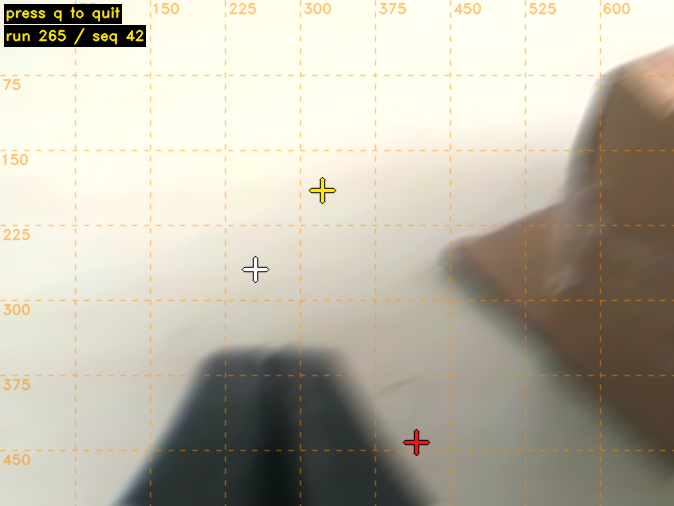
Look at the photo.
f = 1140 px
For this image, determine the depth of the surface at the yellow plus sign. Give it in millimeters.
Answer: 430
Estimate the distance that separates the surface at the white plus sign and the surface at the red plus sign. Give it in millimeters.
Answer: 88
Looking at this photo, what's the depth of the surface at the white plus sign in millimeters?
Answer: 394
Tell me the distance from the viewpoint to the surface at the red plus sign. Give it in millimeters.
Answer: 339
